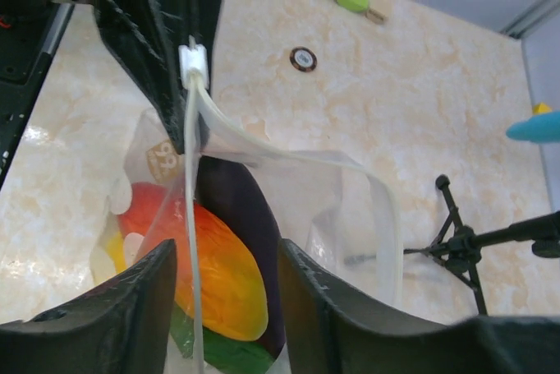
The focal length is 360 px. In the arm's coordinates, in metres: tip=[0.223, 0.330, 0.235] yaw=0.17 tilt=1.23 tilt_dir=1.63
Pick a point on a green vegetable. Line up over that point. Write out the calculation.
Green vegetable: at (240, 357)
Where the gripper would land: (205, 264)
Gap right in the picture ≈ 0.029 m
Gap up in the picture ≈ -0.048 m
Picture right, in the arm's axes = (cos(yaw), sin(yaw)) = (cos(0.17), sin(0.17)) = (0.986, 0.169)
Picture up, in the arm's axes = (-sin(yaw), cos(yaw)) = (-0.169, 0.986)
Move = gap right × picture right + gap up × picture up = 0.029 × (0.986, 0.169) + (-0.048) × (-0.169, 0.986) = (0.037, -0.042) m
Goal = tip + move = (0.223, 0.330) + (0.037, -0.042) = (0.260, 0.288) m
Length of the move = √(0.037² + (-0.042)²) = 0.056 m
Lined up before the move (within 0.02 m)? 0.056 ≥ 0.02, so no
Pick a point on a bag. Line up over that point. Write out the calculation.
Bag: at (305, 197)
Where the gripper would land: (205, 264)
Gap right in the picture ≈ 0.153 m
Gap up in the picture ≈ 0.113 m
Picture right, in the arm's axes = (cos(yaw), sin(yaw)) = (cos(0.17), sin(0.17)) = (0.986, 0.169)
Picture up, in the arm's axes = (-sin(yaw), cos(yaw)) = (-0.169, 0.986)
Move = gap right × picture right + gap up × picture up = 0.153 × (0.986, 0.169) + 0.113 × (-0.169, 0.986) = (0.132, 0.137) m
Goal = tip + move = (0.223, 0.330) + (0.132, 0.137) = (0.355, 0.467) m
Length of the move = √(0.132² + 0.137²) = 0.190 m
Lined up before the move (within 0.02 m)? 0.190 ≥ 0.02, so no
